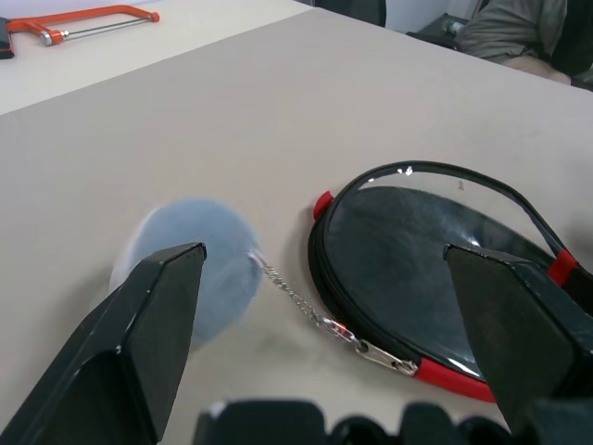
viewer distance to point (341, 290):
23cm
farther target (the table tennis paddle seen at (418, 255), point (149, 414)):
the table tennis paddle seen at (418, 255)
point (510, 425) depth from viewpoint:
7cm
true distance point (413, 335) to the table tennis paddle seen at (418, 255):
7cm
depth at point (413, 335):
21cm
